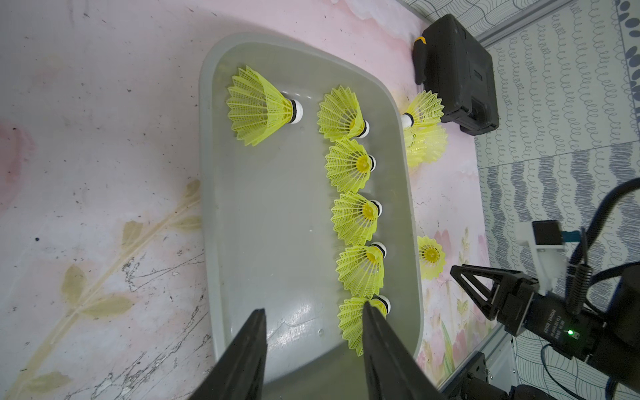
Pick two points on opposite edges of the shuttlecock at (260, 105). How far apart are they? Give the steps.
Physical size ≈ 6.3 cm
Edge pixels: (237, 138), (274, 87)
Size in pixels = √((274 - 237)² + (138 - 87)²) = 63 px
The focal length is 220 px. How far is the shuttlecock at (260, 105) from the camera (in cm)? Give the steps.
Distance = focal length · physical size / size in pixels = 220 · 6.3 / 63 = 22.0 cm
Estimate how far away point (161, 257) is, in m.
0.19
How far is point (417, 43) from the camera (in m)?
0.45
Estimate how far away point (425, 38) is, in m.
0.47
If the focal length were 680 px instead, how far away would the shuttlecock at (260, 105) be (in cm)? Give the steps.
Distance = focal length · physical size / size in pixels = 680 · 6.3 / 63 = 68.0 cm
